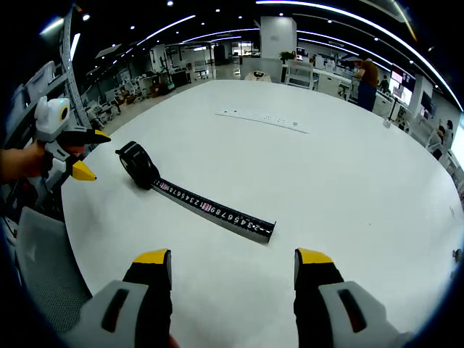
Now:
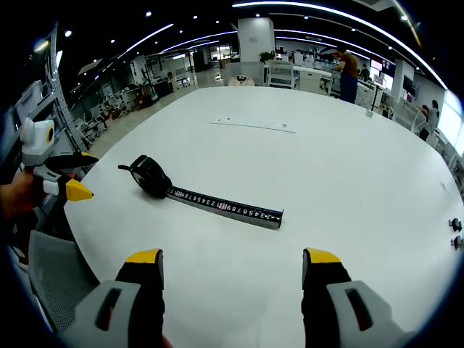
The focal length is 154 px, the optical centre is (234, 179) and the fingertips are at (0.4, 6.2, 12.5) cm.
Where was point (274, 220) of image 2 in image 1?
[262, 234]
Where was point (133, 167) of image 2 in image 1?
[121, 153]
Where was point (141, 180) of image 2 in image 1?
[127, 167]
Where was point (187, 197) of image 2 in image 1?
[171, 191]
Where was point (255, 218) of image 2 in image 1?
[240, 227]
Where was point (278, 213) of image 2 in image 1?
[269, 225]
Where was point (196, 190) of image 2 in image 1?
[184, 185]
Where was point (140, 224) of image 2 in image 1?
[122, 213]
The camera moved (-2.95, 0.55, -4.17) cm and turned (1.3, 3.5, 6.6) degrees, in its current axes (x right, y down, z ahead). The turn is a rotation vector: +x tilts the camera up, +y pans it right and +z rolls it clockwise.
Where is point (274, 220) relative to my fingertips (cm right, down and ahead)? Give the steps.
Same point in image 1: (262, 234)
Lens distortion: small
With the camera's turn undone = (262, 234) rotated by (-1.3, -3.5, -6.6) degrees = (259, 234)
Shift in x = 259 - 274 = -15 px
Pixels from centre = 259 - 234 = 25 px
Depth = (focal length * move right - pixels from centre * move ahead) / shift = (154 * (-2.95) - 25 * (-4.17)) / (-15) = (-454.3 - (-104.25)) / (-15) = -350.05 / (-15) = 23.3 cm
Right of the camera ≈ 6.3 cm
Down from the camera ≈ 6.6 cm
Offset = (right, down, depth) - fingertips = (6.3, 6.6, 23.3) - (0.4, 6.2, 12.5) = (5.9, 0.4, 10.8) cm
Between the fingers? no
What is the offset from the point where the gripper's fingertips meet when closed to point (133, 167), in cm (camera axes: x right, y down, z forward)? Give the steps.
Same point in image 1: (121, 153)
Lens distortion: too large to triangulate
Depth ≈ 26.1 cm
Right of the camera ≈ -20.4 cm
Down from the camera ≈ -2.4 cm
Offset = (right, down, depth) - fingertips = (-20.4, -2.4, 26.1) - (0.4, 6.2, 12.5) = (-20.8, -8.6, 13.6) cm
Between the fingers? no
